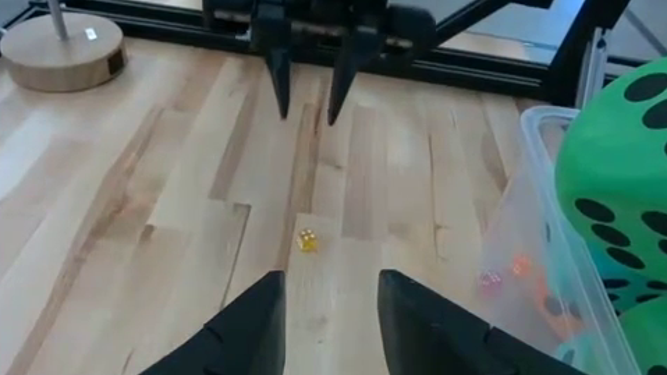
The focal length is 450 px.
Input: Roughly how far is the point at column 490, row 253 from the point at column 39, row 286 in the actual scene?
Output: The distance is about 15.3 inches.
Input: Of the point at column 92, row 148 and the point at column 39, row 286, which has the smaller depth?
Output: The point at column 39, row 286.
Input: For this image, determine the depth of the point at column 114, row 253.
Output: Somewhere near 14.3 inches.
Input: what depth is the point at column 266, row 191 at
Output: Approximately 17.4 inches.
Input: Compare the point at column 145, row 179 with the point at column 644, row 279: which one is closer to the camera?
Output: Should be the point at column 644, row 279.
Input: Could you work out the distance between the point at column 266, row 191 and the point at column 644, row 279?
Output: 11.9 inches
